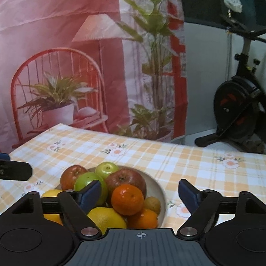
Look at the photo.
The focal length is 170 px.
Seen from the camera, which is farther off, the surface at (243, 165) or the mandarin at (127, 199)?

surface at (243, 165)

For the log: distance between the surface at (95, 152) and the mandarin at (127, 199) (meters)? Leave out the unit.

0.251

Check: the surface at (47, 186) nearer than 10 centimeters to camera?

No

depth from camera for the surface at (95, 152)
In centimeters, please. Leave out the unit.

42.1

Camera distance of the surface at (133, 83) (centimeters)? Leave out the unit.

79.2

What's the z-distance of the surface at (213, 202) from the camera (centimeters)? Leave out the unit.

7.5

